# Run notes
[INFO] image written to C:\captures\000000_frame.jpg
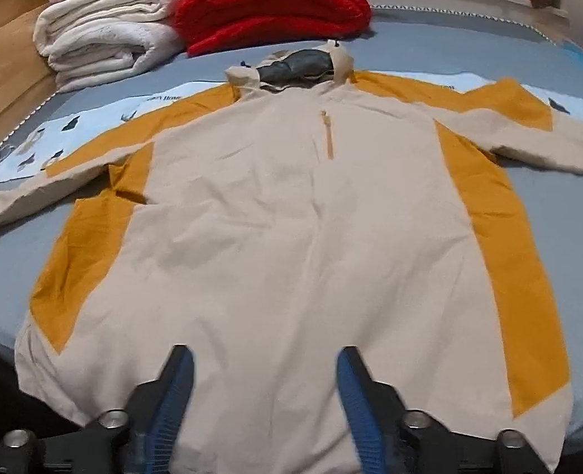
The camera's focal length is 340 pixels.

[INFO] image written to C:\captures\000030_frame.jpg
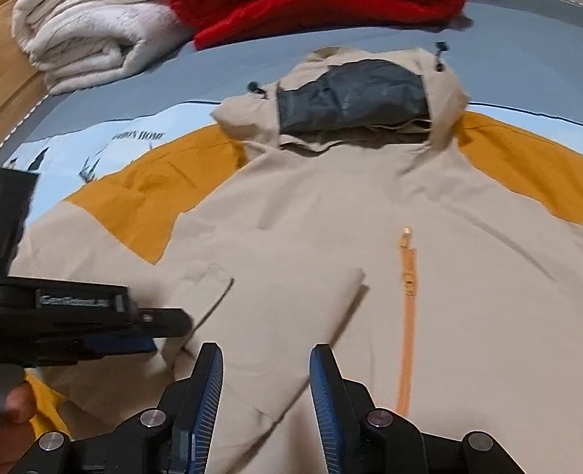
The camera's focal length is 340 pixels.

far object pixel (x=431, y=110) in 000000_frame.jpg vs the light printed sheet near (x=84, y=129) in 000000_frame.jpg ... the light printed sheet near (x=84, y=129) in 000000_frame.jpg
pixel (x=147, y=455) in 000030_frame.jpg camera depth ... 5.9 centimeters
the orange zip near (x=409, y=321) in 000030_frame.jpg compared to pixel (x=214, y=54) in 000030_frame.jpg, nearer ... the orange zip near (x=409, y=321) in 000030_frame.jpg
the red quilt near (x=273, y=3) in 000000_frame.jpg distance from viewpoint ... 79.6 centimeters
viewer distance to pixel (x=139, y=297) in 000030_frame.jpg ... 26.3 centimeters
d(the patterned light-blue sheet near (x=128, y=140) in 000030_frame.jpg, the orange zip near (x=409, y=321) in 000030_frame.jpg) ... 45.9 centimeters
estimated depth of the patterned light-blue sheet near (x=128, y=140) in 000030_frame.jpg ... 47.0 centimeters
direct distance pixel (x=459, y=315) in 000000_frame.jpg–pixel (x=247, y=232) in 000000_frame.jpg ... 22.2 centimeters
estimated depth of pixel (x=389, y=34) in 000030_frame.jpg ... 51.1 centimeters
